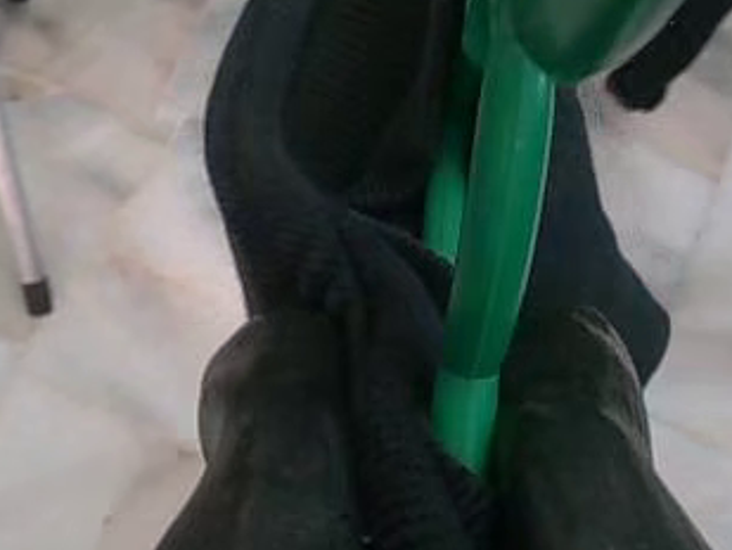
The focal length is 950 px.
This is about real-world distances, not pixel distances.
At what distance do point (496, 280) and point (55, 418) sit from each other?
80.6 cm

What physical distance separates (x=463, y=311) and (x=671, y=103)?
1083mm

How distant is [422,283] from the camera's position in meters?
0.090

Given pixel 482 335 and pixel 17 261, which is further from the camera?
pixel 17 261

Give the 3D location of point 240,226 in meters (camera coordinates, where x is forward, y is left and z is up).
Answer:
(0.104, 0.014, 0.005)

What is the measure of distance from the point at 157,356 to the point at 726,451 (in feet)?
1.703

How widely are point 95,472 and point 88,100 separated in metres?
0.429

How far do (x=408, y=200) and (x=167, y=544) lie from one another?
5.6 centimetres

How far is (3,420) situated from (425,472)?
0.821 meters

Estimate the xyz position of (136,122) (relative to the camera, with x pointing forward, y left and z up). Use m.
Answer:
(1.011, 0.245, 0.161)

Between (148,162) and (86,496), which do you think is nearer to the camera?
(86,496)

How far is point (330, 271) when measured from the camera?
0.091 metres

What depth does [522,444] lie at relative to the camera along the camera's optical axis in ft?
0.227

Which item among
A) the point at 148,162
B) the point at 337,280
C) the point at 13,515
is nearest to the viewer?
the point at 337,280

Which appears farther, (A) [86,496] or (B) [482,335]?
(A) [86,496]

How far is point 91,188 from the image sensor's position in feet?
3.138

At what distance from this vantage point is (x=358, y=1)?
0.111 m

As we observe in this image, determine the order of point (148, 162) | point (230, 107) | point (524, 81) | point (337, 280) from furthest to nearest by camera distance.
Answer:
point (148, 162) > point (230, 107) > point (337, 280) > point (524, 81)

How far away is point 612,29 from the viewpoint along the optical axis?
0.069m

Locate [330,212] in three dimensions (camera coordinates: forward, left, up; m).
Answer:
(0.101, 0.004, 0.006)

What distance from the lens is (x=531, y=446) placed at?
69 mm

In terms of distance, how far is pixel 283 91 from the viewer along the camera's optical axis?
0.110m

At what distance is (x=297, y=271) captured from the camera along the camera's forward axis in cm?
9.4
